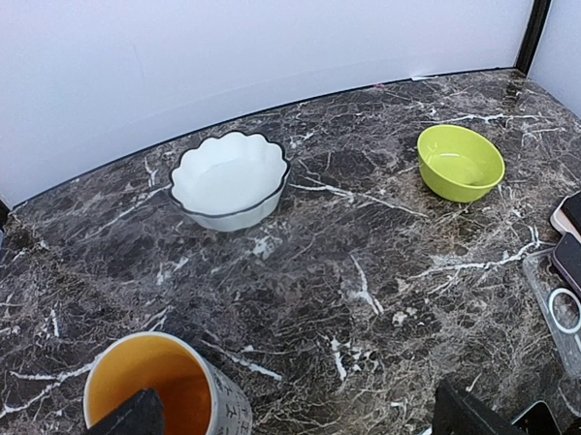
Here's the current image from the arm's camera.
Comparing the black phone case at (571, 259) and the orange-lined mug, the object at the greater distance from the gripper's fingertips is the black phone case.
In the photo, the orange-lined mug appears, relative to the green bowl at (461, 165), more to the left.
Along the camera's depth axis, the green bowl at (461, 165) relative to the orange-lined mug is farther.
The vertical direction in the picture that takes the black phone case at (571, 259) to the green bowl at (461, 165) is up.
